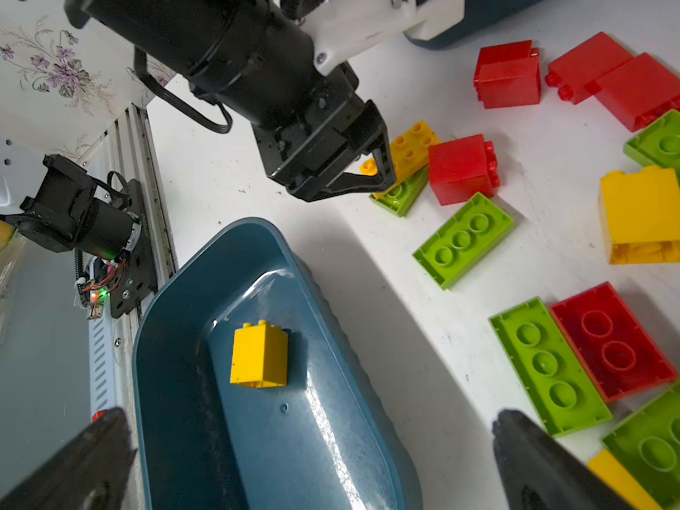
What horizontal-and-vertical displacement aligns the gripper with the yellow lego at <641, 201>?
Right 180 millimeters / up 3 millimeters
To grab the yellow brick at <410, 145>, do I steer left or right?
Right
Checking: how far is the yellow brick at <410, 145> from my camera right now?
Roughly 302 millimeters
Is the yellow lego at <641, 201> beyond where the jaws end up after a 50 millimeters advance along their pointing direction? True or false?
True
